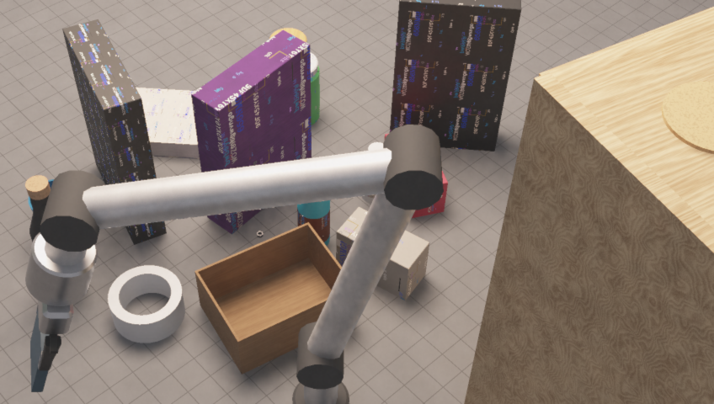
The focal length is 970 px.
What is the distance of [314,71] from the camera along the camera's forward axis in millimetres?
1642

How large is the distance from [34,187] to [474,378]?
0.639 metres

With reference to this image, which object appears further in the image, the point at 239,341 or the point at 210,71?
the point at 210,71

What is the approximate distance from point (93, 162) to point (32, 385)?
1.684 ft

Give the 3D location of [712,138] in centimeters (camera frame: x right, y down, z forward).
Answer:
(30.9, -5.5, 83.9)

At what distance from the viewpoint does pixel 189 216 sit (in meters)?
1.008

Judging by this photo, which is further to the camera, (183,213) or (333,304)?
(333,304)

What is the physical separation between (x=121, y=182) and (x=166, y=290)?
0.578ft

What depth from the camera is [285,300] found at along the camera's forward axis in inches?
57.75

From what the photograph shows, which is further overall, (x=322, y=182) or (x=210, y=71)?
(x=210, y=71)

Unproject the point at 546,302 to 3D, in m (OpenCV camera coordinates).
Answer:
(0.200, 0.106, 1.023)

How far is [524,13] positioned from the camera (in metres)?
1.964

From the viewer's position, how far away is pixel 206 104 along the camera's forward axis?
1364 millimetres

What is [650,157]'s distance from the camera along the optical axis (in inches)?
32.56

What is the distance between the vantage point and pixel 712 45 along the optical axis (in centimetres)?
93.1

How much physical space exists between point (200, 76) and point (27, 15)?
40.0 cm

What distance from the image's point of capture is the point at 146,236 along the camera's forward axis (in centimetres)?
153.4
